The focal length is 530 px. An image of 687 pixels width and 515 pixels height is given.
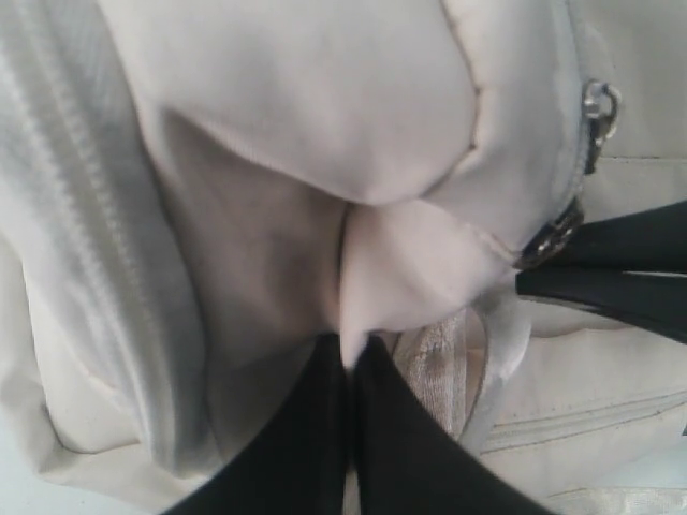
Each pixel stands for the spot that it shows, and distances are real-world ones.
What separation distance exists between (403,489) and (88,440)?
148 mm

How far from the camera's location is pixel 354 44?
0.296ft

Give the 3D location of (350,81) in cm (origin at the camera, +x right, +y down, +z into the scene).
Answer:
(0.1, -2.6, 9.1)

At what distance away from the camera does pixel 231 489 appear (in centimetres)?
6.4

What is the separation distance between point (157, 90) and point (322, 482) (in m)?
0.065

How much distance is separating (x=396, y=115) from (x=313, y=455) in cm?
5.6

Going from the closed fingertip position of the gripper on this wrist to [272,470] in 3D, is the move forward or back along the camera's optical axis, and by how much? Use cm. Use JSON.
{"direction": "back", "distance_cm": 5.1}

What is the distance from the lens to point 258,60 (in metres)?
0.088

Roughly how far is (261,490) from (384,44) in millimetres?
70

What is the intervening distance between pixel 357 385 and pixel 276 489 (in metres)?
0.033

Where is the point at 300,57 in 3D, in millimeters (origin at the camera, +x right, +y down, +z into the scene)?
(-7, -30, 89)

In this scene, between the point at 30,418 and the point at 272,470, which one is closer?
the point at 272,470

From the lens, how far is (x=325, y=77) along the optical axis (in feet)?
0.295

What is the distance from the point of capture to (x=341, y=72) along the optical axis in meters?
0.090

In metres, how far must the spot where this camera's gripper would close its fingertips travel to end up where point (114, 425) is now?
0.102

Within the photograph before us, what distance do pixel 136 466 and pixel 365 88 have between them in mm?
154

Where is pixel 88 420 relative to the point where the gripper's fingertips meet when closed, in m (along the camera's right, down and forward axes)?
(-0.085, 0.029, 0.056)

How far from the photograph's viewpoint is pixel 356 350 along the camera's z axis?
0.106m

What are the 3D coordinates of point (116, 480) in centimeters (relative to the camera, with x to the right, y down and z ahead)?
(-7.5, 8.2, 17.7)

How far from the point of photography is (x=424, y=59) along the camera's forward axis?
0.091 meters

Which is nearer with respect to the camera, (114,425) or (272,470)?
(272,470)

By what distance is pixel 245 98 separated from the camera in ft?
0.291

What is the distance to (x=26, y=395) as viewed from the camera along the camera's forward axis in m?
0.170

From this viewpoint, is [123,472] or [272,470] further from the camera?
[123,472]
